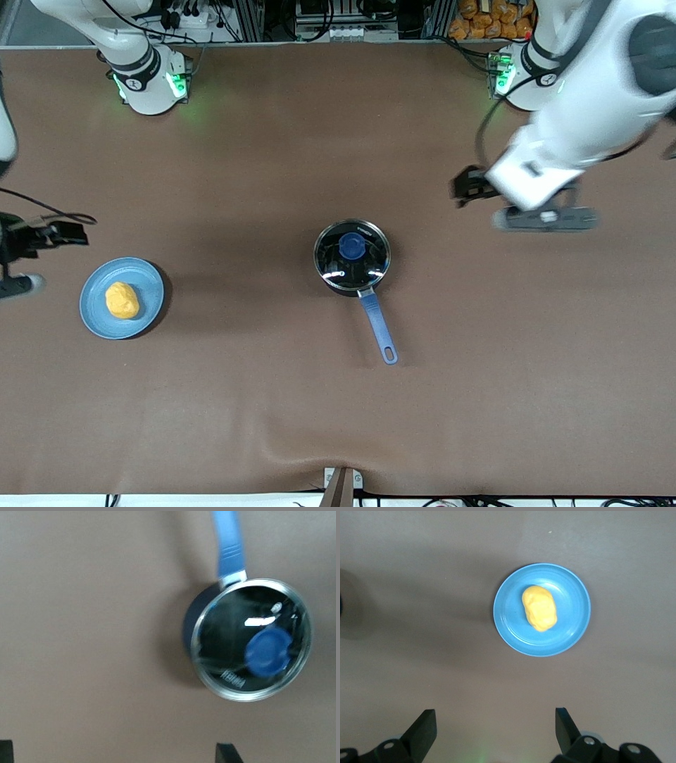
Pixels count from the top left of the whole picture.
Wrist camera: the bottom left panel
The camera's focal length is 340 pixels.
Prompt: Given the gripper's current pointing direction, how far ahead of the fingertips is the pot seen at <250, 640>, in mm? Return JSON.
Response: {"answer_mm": 265}

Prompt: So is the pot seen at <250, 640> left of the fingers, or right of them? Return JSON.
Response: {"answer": "right"}

